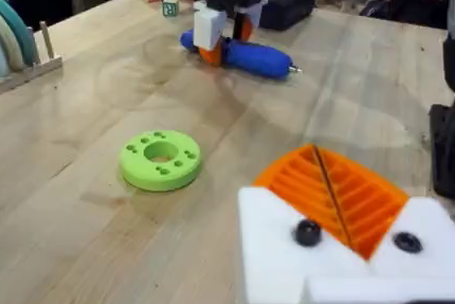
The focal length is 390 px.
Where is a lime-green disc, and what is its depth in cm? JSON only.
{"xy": [160, 157], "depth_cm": 43.6}
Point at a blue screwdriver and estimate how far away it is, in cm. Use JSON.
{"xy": [259, 59], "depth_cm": 60.1}
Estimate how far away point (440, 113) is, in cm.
53.3
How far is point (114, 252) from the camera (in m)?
0.34
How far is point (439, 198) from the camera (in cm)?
41.2
